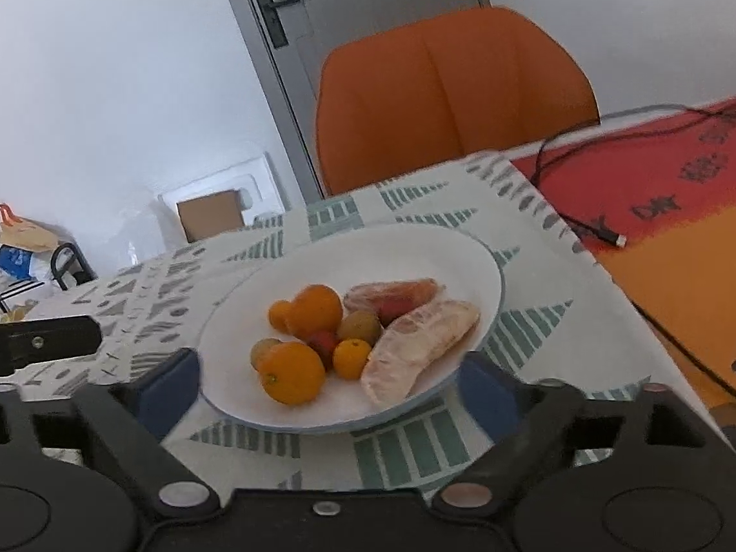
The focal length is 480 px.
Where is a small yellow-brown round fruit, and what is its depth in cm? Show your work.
Location: (350, 354)
Edge pixels: (342, 377), (357, 339)
Size in the image = √((357 - 342)² + (377 - 339)²) = 41 px
Real size ≈ 2.5 cm
Depth = focal length · real size / size in the image = 480 · 2.5 / 41 = 29.3 cm
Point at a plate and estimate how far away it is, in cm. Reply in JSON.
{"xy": [382, 253], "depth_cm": 37.3}
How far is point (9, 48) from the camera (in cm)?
153.1
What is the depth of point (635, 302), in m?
0.268
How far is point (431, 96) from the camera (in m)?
0.785
